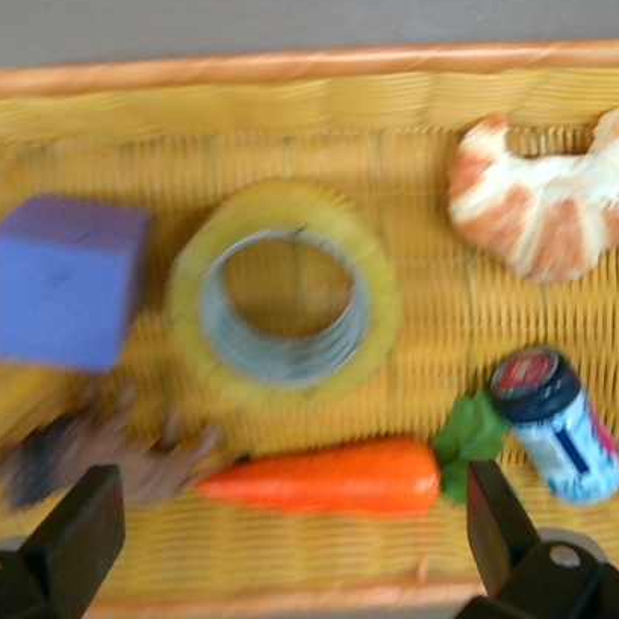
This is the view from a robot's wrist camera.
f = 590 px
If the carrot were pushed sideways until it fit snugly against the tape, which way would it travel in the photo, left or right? Left.
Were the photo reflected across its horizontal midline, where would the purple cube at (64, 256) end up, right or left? Left.
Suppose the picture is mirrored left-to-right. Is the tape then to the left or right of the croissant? Right.
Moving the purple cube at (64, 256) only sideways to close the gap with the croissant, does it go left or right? Right.
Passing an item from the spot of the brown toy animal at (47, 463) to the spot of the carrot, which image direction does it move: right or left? Right.
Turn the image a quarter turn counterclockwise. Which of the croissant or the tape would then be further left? The croissant.
